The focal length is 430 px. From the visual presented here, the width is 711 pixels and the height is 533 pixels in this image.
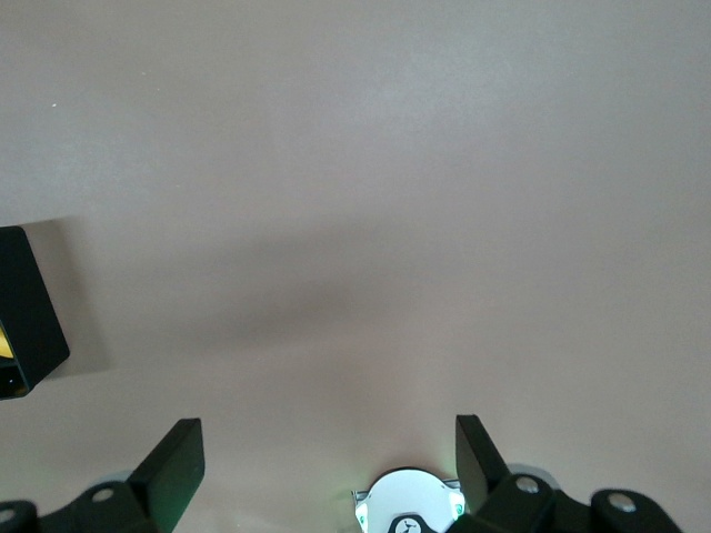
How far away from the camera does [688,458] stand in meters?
0.693

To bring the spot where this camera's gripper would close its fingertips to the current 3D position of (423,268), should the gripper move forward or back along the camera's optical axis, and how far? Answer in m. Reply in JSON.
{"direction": "forward", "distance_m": 0.465}

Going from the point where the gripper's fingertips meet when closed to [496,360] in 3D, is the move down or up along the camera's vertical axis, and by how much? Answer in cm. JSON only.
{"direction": "down", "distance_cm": 8.3}

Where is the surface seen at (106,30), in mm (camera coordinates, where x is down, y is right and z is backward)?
(-314, -333, -562)

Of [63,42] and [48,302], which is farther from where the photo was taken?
[48,302]

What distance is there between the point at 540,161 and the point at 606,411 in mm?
412

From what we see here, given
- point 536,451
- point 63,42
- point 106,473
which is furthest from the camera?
point 106,473

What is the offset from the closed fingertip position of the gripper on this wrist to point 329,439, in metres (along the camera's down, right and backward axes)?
(0.225, -0.037, -0.550)

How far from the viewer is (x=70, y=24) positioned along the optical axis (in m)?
0.562

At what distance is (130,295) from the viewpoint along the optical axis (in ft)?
2.167

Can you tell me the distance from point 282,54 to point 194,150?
177 millimetres

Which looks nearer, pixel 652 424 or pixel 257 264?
pixel 257 264

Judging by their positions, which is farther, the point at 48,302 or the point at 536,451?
the point at 536,451

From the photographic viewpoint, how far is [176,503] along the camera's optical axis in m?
0.128

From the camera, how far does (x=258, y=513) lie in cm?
76.2

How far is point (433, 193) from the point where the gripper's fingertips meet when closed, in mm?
480

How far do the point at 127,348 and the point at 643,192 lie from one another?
804 mm

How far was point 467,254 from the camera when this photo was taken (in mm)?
620

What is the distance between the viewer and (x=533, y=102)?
0.562 metres

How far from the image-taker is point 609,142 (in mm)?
571

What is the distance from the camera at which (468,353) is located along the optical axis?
0.661 m

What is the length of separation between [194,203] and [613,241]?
1.970ft

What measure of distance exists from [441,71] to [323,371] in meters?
0.467

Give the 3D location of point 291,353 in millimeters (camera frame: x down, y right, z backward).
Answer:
(134, -105, -675)

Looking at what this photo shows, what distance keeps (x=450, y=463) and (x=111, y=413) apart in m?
0.577

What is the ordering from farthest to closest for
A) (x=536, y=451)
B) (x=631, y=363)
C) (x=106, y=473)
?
(x=106, y=473), (x=536, y=451), (x=631, y=363)

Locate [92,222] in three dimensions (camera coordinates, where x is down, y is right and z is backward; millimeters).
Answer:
(-68, -393, -632)
